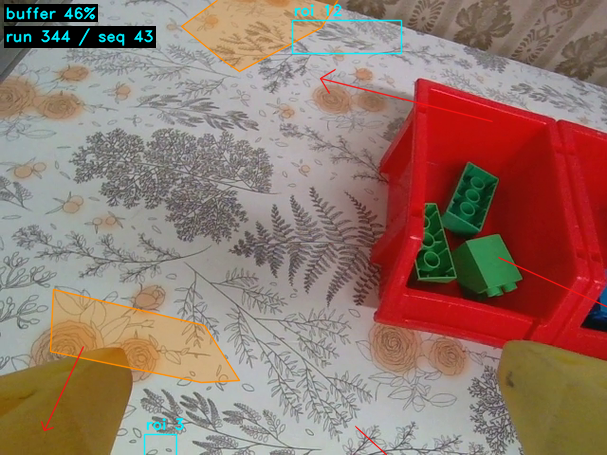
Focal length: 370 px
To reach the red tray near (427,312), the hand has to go right.
